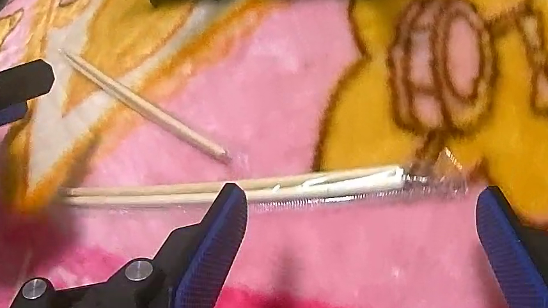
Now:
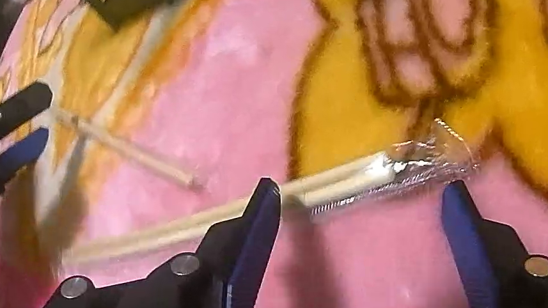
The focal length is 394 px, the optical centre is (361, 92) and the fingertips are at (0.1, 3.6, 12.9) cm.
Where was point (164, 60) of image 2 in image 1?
[205, 47]
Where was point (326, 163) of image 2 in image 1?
[345, 164]
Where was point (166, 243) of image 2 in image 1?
[180, 202]
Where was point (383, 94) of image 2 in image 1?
[401, 120]
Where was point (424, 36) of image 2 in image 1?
[440, 84]
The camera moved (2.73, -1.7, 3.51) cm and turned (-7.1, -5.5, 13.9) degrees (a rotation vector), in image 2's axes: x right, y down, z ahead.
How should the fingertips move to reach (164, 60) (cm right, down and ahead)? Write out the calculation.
Same point in image 1: (205, 47)
Lens distortion: too large to triangulate
Estimated depth ≈ 20.0 cm
Right of the camera ≈ -11.0 cm
Down from the camera ≈ -1.8 cm
Offset = (right, down, depth) - fingertips = (-11.0, -1.8, 20.0) - (0.1, 3.6, 12.9) = (-11.1, -5.4, 7.1) cm
Between the fingers? no
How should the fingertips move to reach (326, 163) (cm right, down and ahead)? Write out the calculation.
Same point in image 1: (345, 164)
Lens distortion: small
Without the rotation = (345, 164) rotated by (7.1, 5.5, -13.9) degrees = (394, 112)
Disparity in x = 394 - 326 = 68 px
Pixels from centre = 394 - 361 = 33 px
Depth = (focal length * move right - pixels from centre * move ahead) / disparity = (394 * 2.73 - 33 * 3.51) / 68 = (1075.62 - 115.83) / 68 = 959.79 / 68 = 14.1 cm
Right of the camera = (x - centre x) * depth / focal length = (326 - 361) * 14.1 / 394 = -1.3 cm
Down from the camera = (y - centre y) * depth / focal length = (163 - 92) * 14.1 / 394 = 2.5 cm
Offset = (right, down, depth) - fingertips = (-1.3, 2.5, 14.1) - (0.1, 3.6, 12.9) = (-1.4, -1.1, 1.2) cm
Between the fingers? no
